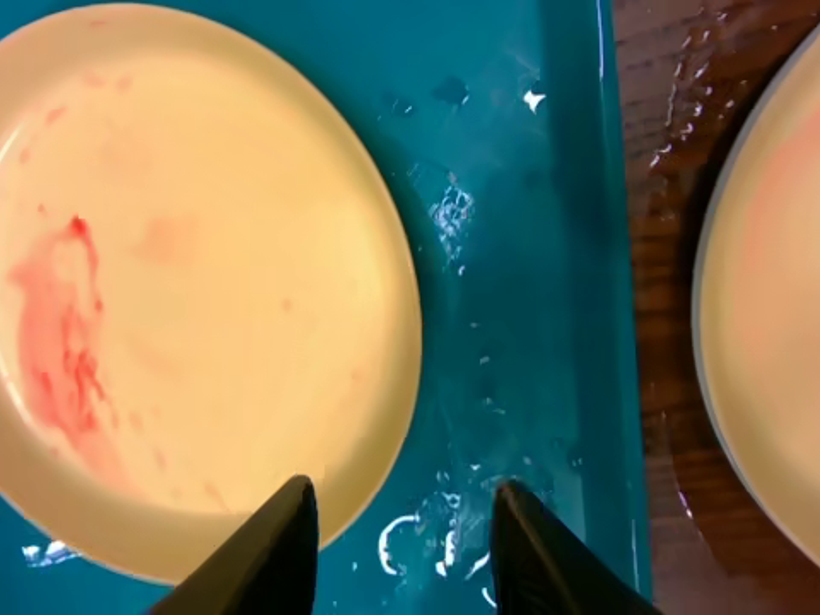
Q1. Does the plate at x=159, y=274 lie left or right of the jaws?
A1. left

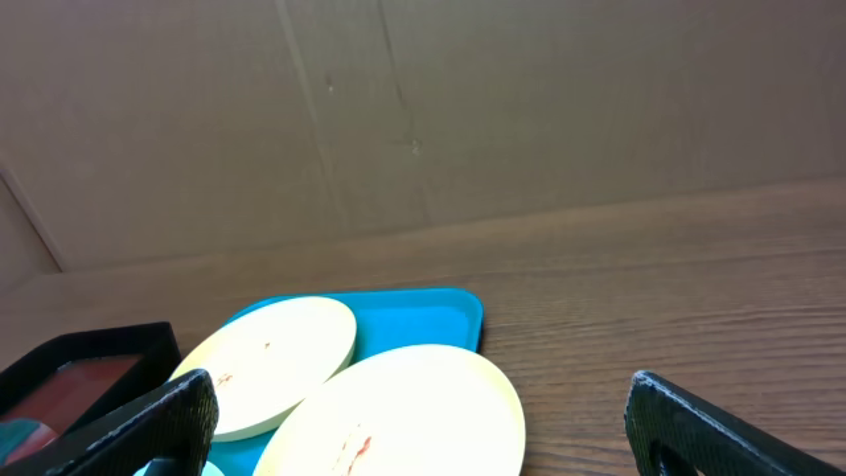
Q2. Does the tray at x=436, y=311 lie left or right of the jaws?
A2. right

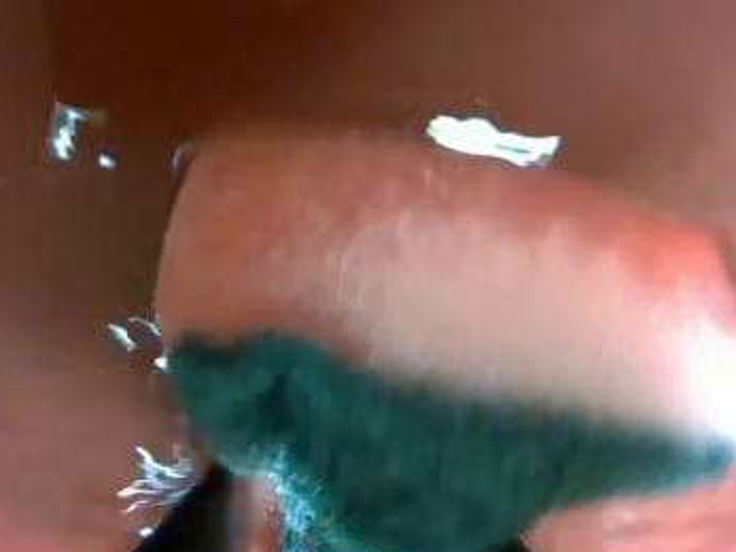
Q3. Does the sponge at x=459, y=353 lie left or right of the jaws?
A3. right

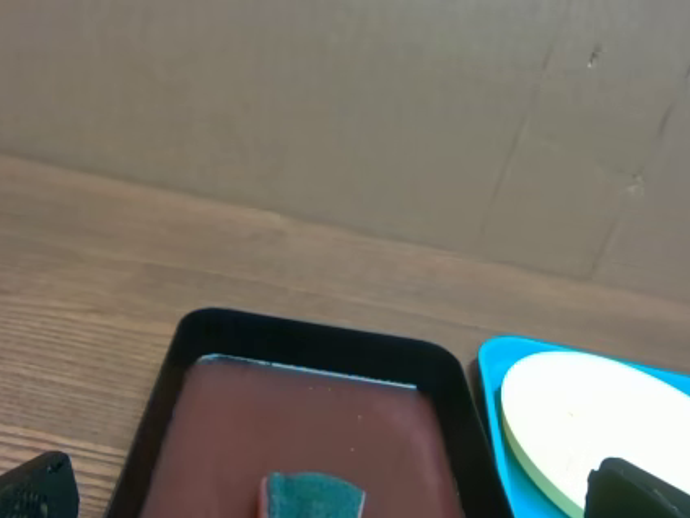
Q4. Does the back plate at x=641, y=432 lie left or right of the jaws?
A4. right

